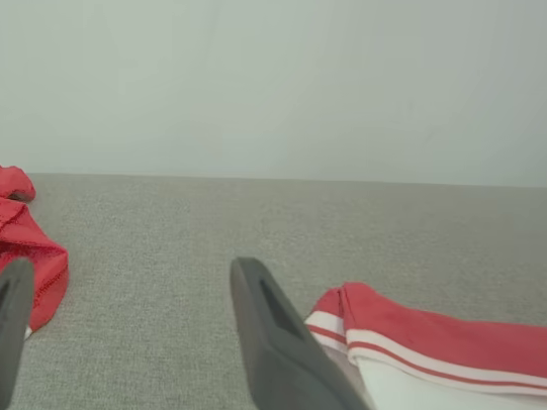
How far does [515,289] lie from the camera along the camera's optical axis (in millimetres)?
341

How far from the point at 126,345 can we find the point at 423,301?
6.84 inches

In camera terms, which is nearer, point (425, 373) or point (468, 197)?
point (425, 373)

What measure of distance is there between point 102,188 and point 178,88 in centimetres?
21.2

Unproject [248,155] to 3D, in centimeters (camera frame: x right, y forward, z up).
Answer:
(-3.3, 64.3, 6.2)

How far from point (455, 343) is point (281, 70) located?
0.411 metres

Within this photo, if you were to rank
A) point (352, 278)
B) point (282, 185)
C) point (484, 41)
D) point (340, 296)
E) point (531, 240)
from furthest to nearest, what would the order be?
point (484, 41)
point (282, 185)
point (531, 240)
point (352, 278)
point (340, 296)

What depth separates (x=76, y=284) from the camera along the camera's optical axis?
11.33 inches

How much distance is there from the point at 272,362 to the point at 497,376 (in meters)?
0.206

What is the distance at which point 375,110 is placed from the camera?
644mm

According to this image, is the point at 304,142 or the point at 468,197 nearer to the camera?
the point at 468,197

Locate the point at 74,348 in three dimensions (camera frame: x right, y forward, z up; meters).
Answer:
(-0.103, 0.240, -0.076)

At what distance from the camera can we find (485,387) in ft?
0.819

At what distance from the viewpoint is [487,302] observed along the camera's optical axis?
0.325 meters

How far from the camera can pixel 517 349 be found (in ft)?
0.912

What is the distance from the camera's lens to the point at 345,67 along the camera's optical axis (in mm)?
618

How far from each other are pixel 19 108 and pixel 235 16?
0.278 m

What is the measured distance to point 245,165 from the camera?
64.7cm

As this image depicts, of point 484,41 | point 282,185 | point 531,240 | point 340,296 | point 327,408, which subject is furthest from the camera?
point 484,41

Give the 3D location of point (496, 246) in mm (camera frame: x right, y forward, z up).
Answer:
(148, 389, -31)

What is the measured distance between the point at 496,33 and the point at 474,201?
0.833 ft

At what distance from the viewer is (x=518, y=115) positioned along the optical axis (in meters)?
0.671

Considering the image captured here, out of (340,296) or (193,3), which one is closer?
(340,296)
